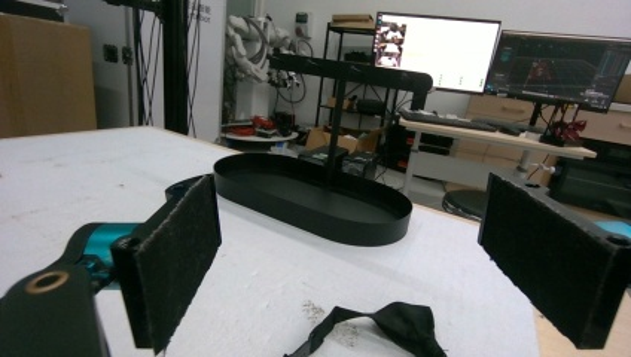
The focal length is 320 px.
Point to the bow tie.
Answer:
(387, 327)

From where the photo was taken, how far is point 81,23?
219.7 cm

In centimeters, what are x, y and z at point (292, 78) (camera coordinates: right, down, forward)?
(-22.5, -98.1, 317.6)

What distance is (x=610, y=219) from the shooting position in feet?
6.917

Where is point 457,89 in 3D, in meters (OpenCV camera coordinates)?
(0.755, -0.467, 1.711)

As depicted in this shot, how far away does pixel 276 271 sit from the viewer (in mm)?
302

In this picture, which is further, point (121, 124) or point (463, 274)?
point (121, 124)

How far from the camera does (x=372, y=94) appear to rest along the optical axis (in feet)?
11.083

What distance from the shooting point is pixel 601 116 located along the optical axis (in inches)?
80.17

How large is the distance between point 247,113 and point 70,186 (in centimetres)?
296.2

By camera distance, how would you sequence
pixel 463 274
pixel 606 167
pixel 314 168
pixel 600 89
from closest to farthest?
1. pixel 463 274
2. pixel 314 168
3. pixel 600 89
4. pixel 606 167

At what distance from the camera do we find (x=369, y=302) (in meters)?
0.277

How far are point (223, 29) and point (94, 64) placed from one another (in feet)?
3.114

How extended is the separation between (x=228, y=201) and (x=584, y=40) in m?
1.828

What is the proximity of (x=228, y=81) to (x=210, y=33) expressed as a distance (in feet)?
2.668

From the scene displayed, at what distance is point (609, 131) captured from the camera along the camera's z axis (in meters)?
2.031

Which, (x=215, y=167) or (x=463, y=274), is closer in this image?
(x=463, y=274)

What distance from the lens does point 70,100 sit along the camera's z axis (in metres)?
1.785
